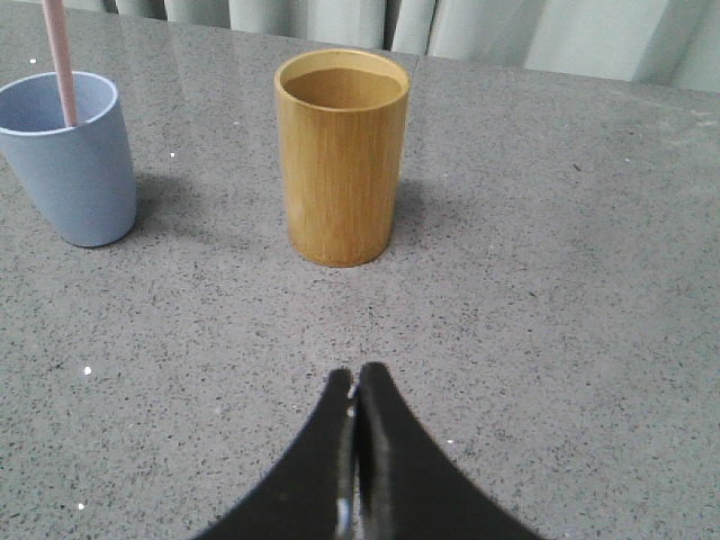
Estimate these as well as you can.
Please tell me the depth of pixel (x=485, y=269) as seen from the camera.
Approximately 41.1 cm
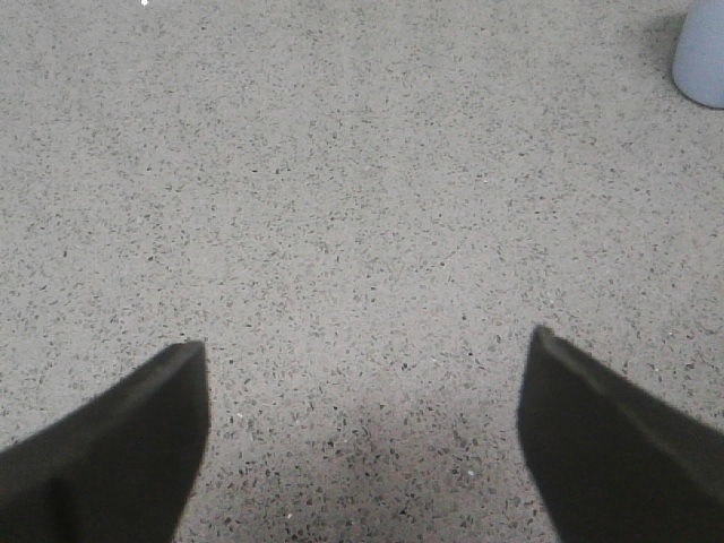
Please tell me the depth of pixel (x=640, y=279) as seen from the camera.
Approximately 29.7 cm
